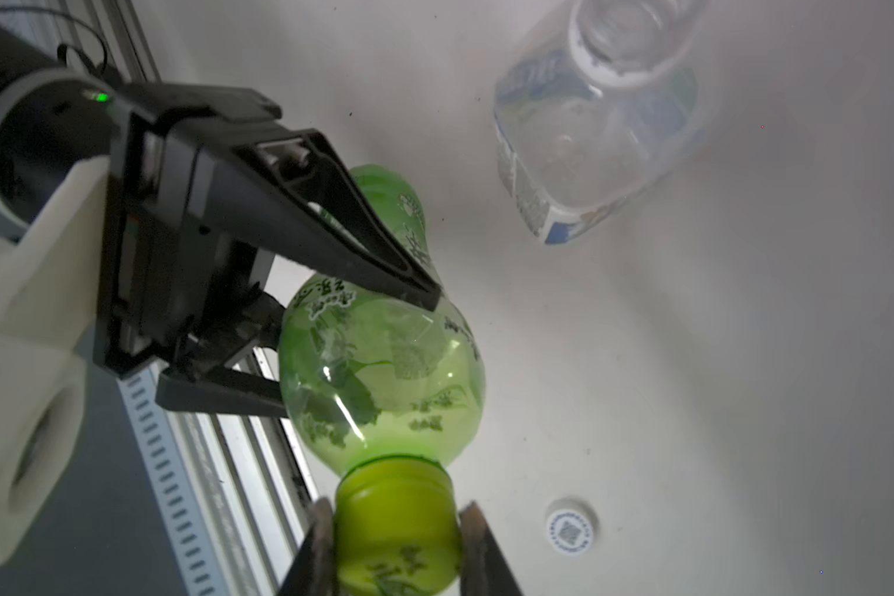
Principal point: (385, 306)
Give the 3D coordinates of the green bottle relative to the camera origin, in cm, with the axis convention x right, y down, z forward.

-0.4, 1.7, 10.7

